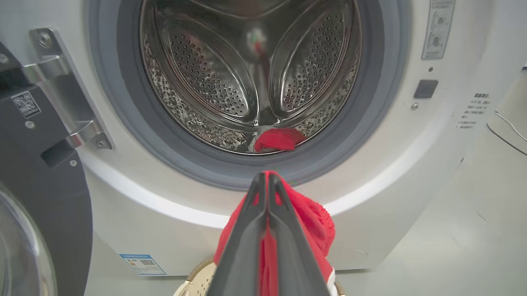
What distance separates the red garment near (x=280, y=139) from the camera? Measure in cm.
31.6
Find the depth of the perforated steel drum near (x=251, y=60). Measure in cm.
49.2
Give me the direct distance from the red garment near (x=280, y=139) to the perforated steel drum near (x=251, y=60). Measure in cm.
28.5
